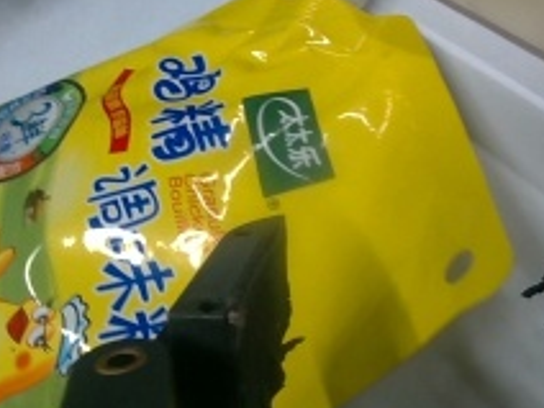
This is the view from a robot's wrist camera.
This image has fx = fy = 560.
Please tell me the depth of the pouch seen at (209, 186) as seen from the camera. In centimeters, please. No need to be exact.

It's about 15 cm away.

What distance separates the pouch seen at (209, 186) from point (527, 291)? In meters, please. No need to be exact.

~0.09 m

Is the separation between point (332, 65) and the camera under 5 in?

No

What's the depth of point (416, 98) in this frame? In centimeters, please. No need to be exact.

I'd estimate 15 cm.

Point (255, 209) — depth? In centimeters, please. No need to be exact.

The depth is 15 cm.

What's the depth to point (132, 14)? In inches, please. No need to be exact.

10 in, roughly.

